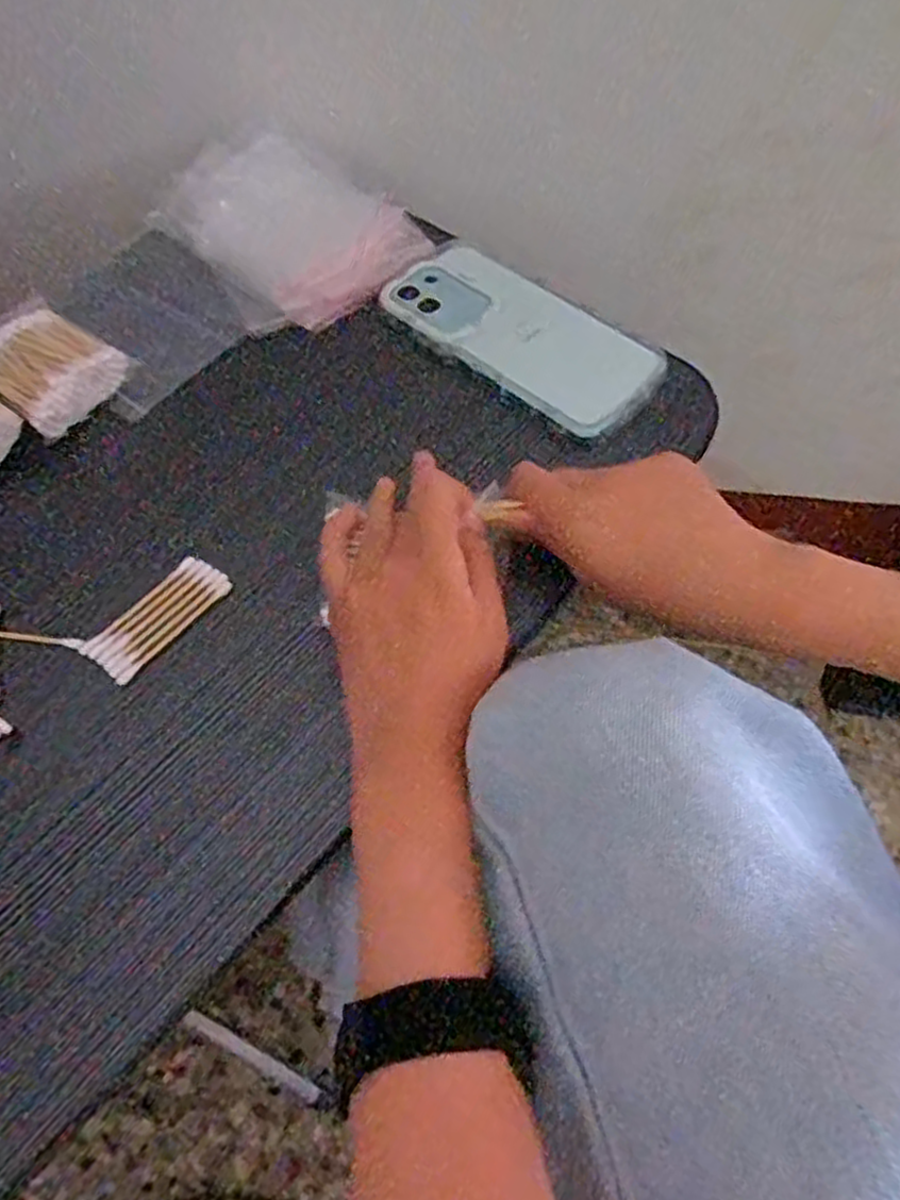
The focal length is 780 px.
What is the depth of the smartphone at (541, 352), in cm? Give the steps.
Opposite edges: (401, 274), (641, 407)
Physical size parallel to the image plane ≈ 16.0 cm
Apparent size = sqrt((641 - 401)^2 + (407 - 274)^2) = 274 px
Distance from the camera = focal length * physical size / apparent size = 780 * 16.0 / 274 = 45.5 cm
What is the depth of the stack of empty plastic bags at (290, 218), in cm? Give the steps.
Opposite edges: (206, 147), (364, 303)
Physical size parallel to the image plane ≈ 14.6 cm
Apparent size = sqrt((364 - 206)^2 + (303 - 147)^2) = 222 px
Distance from the camera = focal length * physical size / apparent size = 780 * 14.6 / 222 = 51.3 cm
